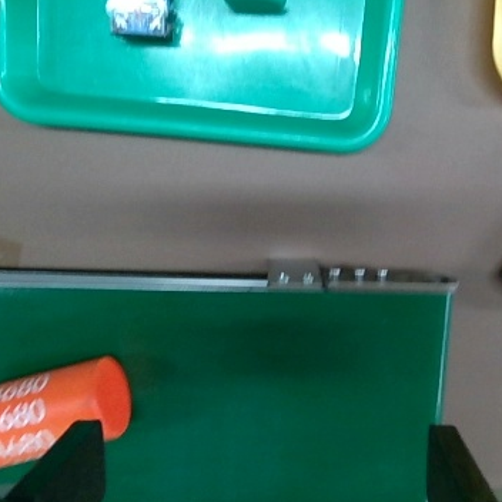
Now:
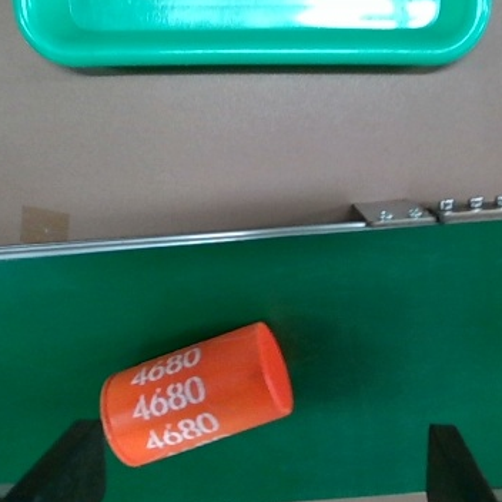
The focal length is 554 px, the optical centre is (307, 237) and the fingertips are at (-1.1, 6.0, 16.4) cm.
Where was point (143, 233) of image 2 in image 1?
[81, 266]
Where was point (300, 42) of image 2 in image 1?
[230, 122]
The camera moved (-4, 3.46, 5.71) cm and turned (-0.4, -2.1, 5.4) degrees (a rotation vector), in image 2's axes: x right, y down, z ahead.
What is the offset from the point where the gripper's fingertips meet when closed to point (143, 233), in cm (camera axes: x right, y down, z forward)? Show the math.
Match in image 1: (81, 266)
Lens distortion: small
Corrected for the turn = (81, 266) rotated by (0.4, 2.1, -5.4) degrees = (108, 282)
Parallax in y = 282 − 233 = 49 px
Pixels from centre = 282 − 237 = 45 px
Depth = (focal length × move down − pixels from centre × move ahead) / parallax = (554 × 3.46 − 45 × 5.71) / 49 = (1916.84 − 256.95) / 49 = 1659.89 / 49 = 33.9 cm
Right of the camera = (x − centre x) × depth / focal length = (143 − 307) × 33.9 / 554 = -10.0 cm
Down from the camera = (y − centre y) × depth / focal length = (233 − 237) × 33.9 / 554 = -0.2 cm
Offset = (right, down, depth) − fingertips = (-10.0, -0.2, 33.9) − (-1.1, 6.0, 16.4) = (-8.9, -6.2, 17.5) cm
Would the fingertips close on that exact spot? no
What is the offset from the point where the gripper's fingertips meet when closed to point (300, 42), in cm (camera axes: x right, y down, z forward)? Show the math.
Match in image 1: (230, 122)
Lens distortion: small
Corrected for the turn = (230, 122) rotated by (0.4, 2.1, -5.4) degrees = (240, 125)
Parallax in y = 125 − 42 = 83 px
Pixels from centre = 125 − 237 = -112 px
Depth = (focal length × move down − pixels from centre × move ahead) / parallax = (554 × 3.46 − (-112) × 5.71) / 83 = (1916.84 − (-639.52)) / 83 = 2556.36 / 83 = 30.8 cm
Right of the camera = (x − centre x) × depth / focal length = (300 − 307) × 30.8 / 554 = -0.4 cm
Down from the camera = (y − centre y) × depth / focal length = (42 − 237) × 30.8 / 554 = -10.8 cm
Offset = (right, down, depth) − fingertips = (-0.4, -10.8, 30.8) − (-1.1, 6.0, 16.4) = (0.7, -16.8, 14.4) cm
Would the fingertips close on that exact spot? no
